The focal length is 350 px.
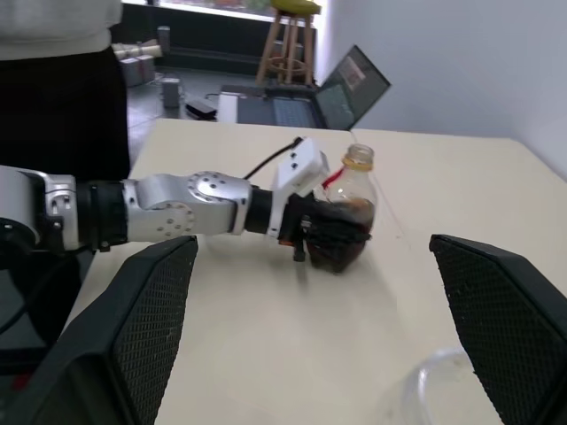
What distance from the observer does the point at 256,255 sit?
41.2 centimetres

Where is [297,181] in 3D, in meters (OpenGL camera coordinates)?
(0.017, 0.029, -0.322)

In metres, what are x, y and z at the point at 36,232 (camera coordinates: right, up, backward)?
(-0.186, -0.015, -0.264)

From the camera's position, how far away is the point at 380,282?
0.40 meters

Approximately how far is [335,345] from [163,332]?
290mm

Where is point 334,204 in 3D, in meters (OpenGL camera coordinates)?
(0.058, 0.009, -0.365)

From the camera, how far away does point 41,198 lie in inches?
10.93

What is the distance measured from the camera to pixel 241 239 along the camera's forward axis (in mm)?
428

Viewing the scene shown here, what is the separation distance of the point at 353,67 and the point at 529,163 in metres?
0.55

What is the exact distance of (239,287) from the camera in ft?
1.23

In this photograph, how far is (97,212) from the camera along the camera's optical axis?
0.29m

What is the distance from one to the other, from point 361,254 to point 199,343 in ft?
0.72

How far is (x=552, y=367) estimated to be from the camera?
0.195 feet

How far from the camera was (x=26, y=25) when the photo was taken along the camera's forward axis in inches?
17.50

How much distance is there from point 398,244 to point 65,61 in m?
0.56

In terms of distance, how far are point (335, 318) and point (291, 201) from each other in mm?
129

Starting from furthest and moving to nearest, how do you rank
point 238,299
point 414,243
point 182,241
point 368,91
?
point 368,91 → point 414,243 → point 238,299 → point 182,241

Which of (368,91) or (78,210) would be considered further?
(368,91)

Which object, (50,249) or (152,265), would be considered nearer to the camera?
(152,265)

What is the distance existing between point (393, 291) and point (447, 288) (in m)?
0.32

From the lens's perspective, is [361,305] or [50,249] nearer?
[50,249]

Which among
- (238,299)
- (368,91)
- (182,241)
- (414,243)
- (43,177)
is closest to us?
(182,241)

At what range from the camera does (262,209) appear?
0.35 metres
